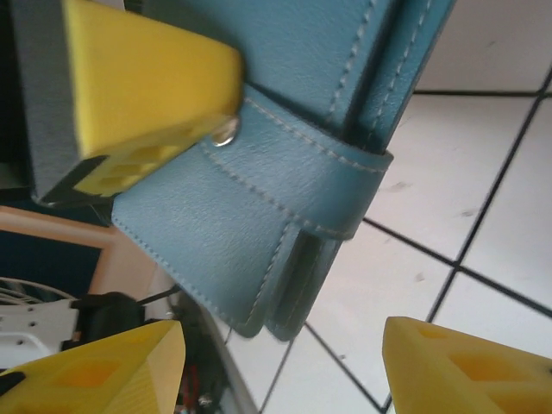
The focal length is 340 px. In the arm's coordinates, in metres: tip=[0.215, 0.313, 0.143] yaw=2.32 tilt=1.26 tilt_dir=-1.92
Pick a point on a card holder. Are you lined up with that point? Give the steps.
Card holder: at (284, 173)
Where the gripper would land if lowered vertically: (283, 336)
Offset right in the image ≈ 0.030 m
Offset up in the image ≈ 0.027 m
Image right, in the arm's axes = (cos(yaw), sin(yaw)) = (cos(2.32), sin(2.32)) = (-0.681, 0.732)
Image up, in the arm's axes = (-sin(yaw), cos(yaw)) = (-0.732, -0.681)
Move = offset right · image right + offset up · image up = 0.030 · (-0.681, 0.732) + 0.027 · (-0.732, -0.681) = (-0.040, 0.004) m
New position = tip + move = (0.215, 0.313) + (-0.040, 0.004) = (0.175, 0.317) m
Distance to move = √((-0.040)² + 0.004²) = 0.040 m
Lined up (within 0.02 m)? 0.040 ≥ 0.02, so no
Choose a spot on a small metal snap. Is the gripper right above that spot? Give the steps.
Small metal snap: at (226, 132)
Where the gripper would land if lowered vertically: (283, 336)
Offset right in the image ≈ 0.023 m, ignoring height (the point only appears left of the landing spot because of the viewpoint)
Offset up in the image ≈ 0.038 m
Image right, in the arm's axes = (cos(yaw), sin(yaw)) = (cos(2.32), sin(2.32)) = (-0.681, 0.732)
Image up, in the arm's axes = (-sin(yaw), cos(yaw)) = (-0.732, -0.681)
Move = offset right · image right + offset up · image up = 0.023 · (-0.681, 0.732) + 0.038 · (-0.732, -0.681) = (-0.043, -0.009) m
New position = tip + move = (0.215, 0.313) + (-0.043, -0.009) = (0.172, 0.304) m
Distance to move = √((-0.043)² + (-0.009)²) = 0.044 m
Lined up (within 0.02 m)? 0.044 ≥ 0.02, so no
